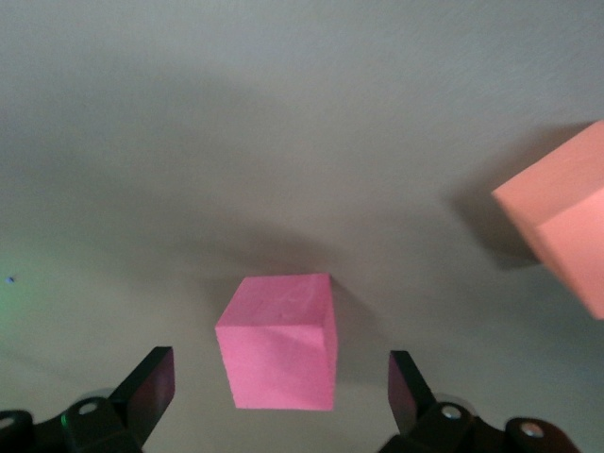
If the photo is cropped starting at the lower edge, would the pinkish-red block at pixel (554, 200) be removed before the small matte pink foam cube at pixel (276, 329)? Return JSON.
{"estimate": "no"}
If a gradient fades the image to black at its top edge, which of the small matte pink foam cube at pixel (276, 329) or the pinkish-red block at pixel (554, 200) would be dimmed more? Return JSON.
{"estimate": "the pinkish-red block"}
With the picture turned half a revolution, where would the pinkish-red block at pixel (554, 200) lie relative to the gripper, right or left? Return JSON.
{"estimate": "left"}
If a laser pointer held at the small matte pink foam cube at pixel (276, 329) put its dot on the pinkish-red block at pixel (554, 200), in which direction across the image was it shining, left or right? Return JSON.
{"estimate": "right"}
